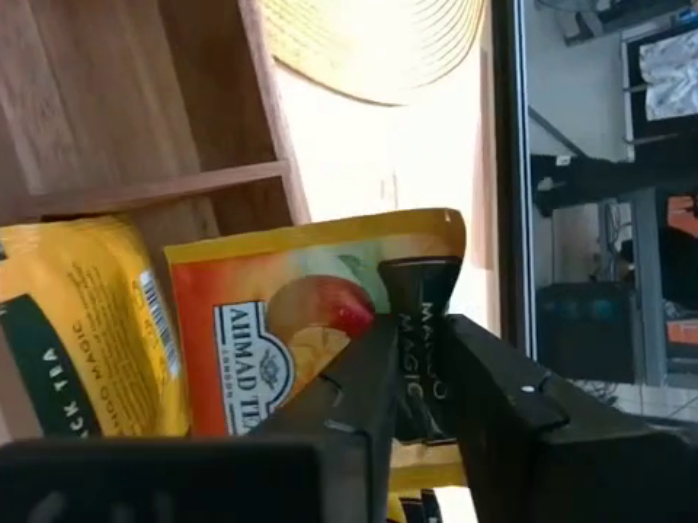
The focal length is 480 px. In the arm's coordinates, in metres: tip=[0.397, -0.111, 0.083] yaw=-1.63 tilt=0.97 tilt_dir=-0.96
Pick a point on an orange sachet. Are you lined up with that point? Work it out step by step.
Orange sachet: pixel (303, 337)
Where the gripper would land if lowered vertically: (219, 342)
Gap right in the image ≈ -0.021 m, after correcting for the viewing angle (in raw pixels, the point is right of the landing spot)
Gap up in the image ≈ 0.001 m
Image right, in the arm's axes = (cos(yaw), sin(yaw)) = (cos(-1.63), sin(-1.63)) = (-0.059, -0.998)
Image up, in the arm's axes = (-sin(yaw), cos(yaw)) = (0.998, -0.059)
Move = gap right * image right + gap up * image up = -0.021 * (-0.059, -0.998) + 0.001 * (0.998, -0.059) = (0.002, 0.021) m
New position = tip + move = (0.397, -0.111) + (0.002, 0.021) = (0.399, -0.090) m
Length of the move = sqrt(0.002^2 + 0.021^2) = 0.021 m
Lined up (within 0.02 m)? 0.021 >= 0.02, so no
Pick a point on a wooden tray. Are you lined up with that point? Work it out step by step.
Wooden tray: pixel (140, 100)
Where the gripper would land if lowered vertically: (219, 342)
Gap right in the image ≈ -0.037 m
Gap up in the image ≈ 0.076 m
Image right, in the arm's axes = (cos(yaw), sin(yaw)) = (cos(-1.63), sin(-1.63)) = (-0.059, -0.998)
Image up, in the arm's axes = (-sin(yaw), cos(yaw)) = (0.998, -0.059)
Move = gap right * image right + gap up * image up = -0.037 * (-0.059, -0.998) + 0.076 * (0.998, -0.059) = (0.078, 0.032) m
New position = tip + move = (0.397, -0.111) + (0.078, 0.032) = (0.475, -0.079) m
Length of the move = sqrt(0.078^2 + 0.032^2) = 0.084 m
Lined up (within 0.02 m)? 0.084 >= 0.02, so no
